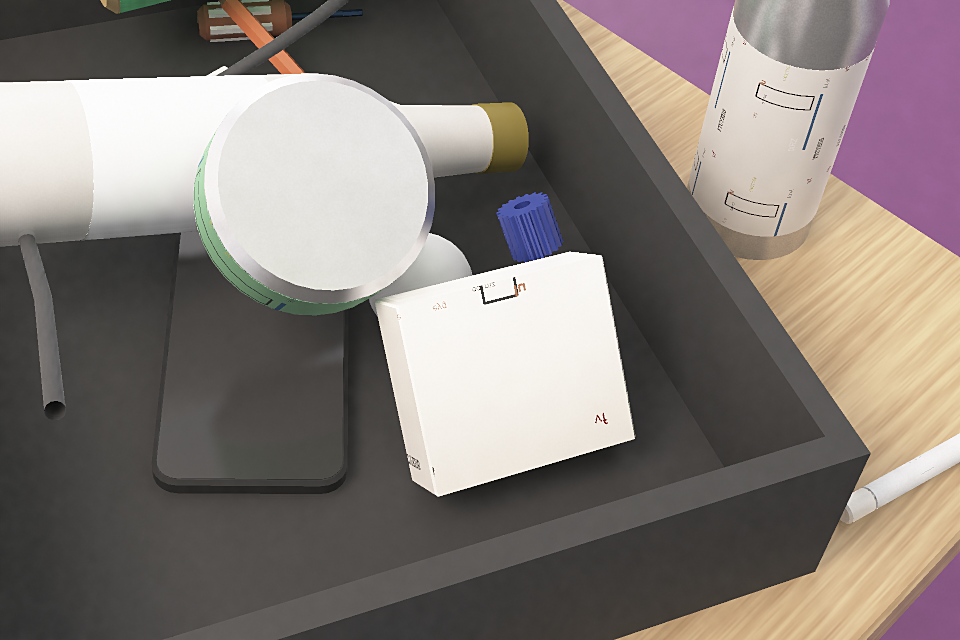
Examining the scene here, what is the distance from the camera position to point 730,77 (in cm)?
61.8

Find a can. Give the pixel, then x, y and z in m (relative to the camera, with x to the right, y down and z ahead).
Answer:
(313,194), at (-0.059, -0.045, 0.541)

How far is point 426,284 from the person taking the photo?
0.592 meters

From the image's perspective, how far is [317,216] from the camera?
0.540 metres

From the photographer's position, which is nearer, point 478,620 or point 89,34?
point 478,620

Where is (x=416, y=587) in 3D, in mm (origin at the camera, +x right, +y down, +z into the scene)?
(-19, 81, 462)

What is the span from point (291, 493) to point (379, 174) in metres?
0.123

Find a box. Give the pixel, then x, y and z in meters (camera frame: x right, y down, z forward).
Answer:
(505, 371), at (0.009, 0.019, 0.553)

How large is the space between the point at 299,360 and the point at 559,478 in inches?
4.43

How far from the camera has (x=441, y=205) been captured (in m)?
0.675

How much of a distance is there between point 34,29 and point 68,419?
0.236 meters

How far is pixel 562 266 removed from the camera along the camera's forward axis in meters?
0.557

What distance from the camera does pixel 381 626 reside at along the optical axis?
0.466 meters

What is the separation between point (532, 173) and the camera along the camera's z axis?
69.3 centimetres

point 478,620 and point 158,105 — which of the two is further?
point 158,105

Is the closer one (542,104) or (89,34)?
(542,104)

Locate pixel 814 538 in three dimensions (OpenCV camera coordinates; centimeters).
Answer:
(12.0, 7.8, 54.5)

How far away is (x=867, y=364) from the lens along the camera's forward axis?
0.638m

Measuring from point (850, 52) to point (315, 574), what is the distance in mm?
285
